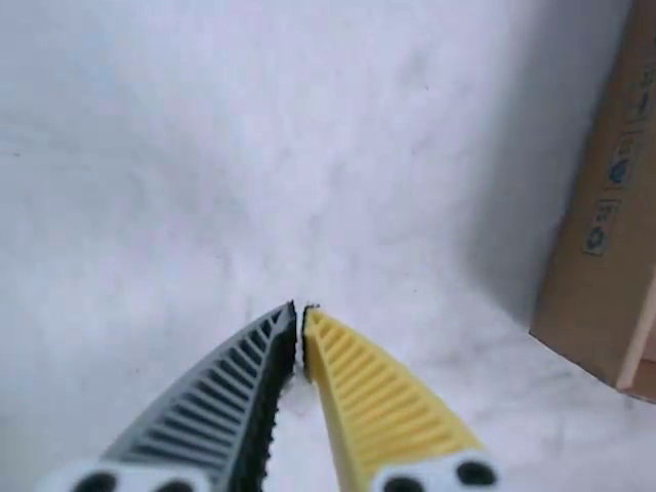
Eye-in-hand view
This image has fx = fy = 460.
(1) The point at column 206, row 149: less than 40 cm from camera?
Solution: Yes.
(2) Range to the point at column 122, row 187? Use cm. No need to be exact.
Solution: 16 cm from the camera.
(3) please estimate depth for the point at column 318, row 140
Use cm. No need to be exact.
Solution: Roughly 16 cm from the viewpoint.
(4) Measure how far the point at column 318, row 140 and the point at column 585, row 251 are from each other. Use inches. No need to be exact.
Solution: approx 4 in
